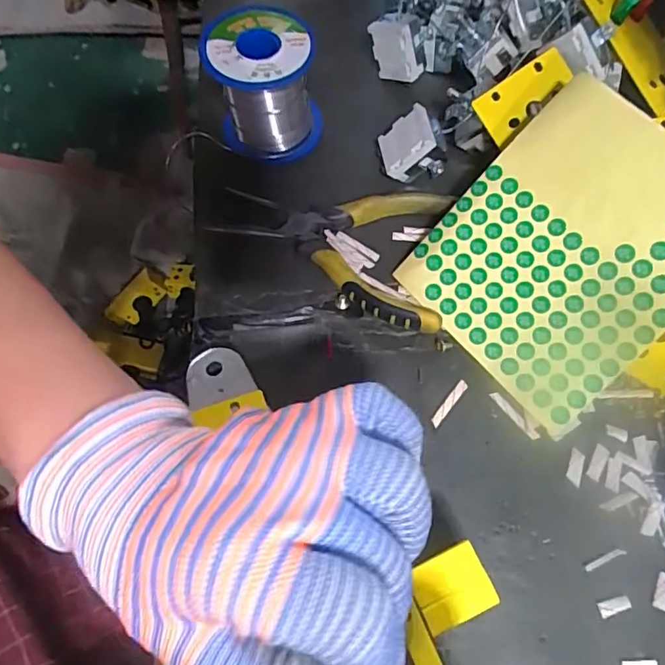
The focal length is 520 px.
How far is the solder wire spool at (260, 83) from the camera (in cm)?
33.3
